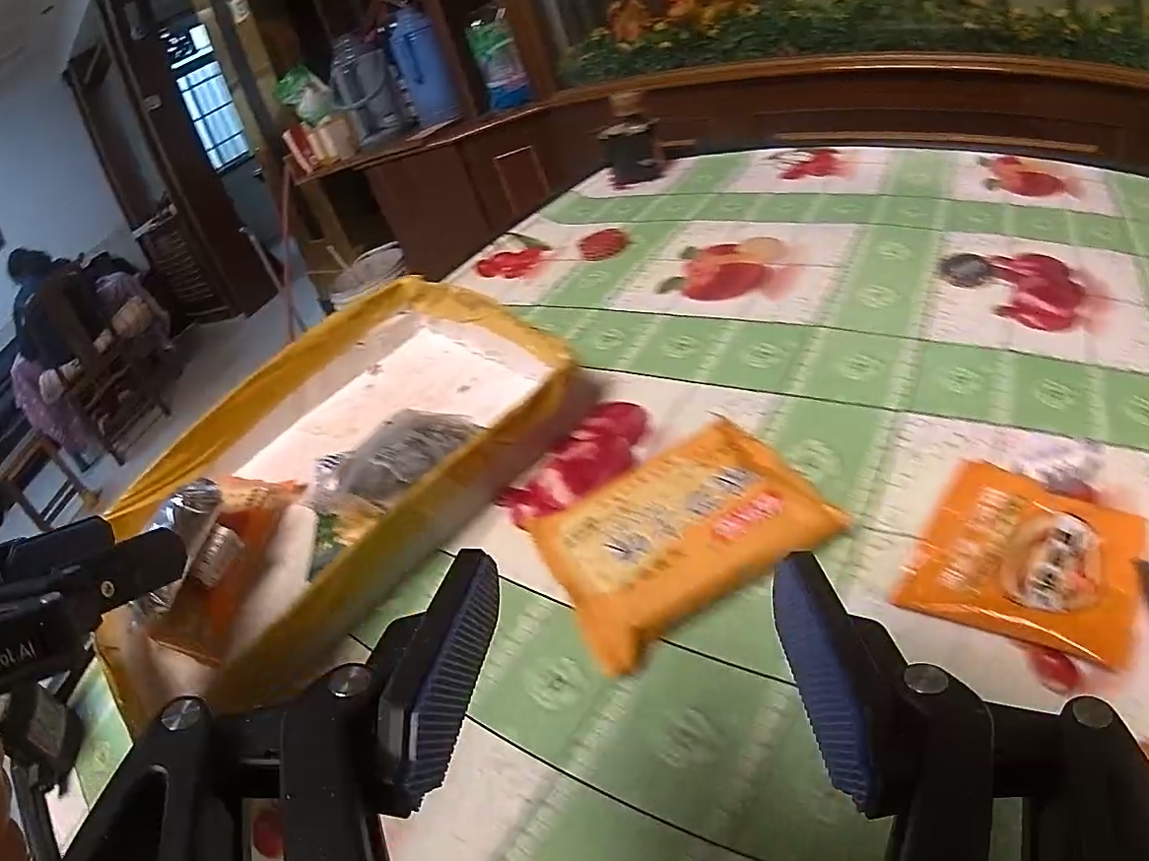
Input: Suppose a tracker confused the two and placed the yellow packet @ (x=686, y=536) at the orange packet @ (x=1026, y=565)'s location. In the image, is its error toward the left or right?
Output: Right.
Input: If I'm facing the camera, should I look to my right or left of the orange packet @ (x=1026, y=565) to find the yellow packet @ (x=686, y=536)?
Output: Right.
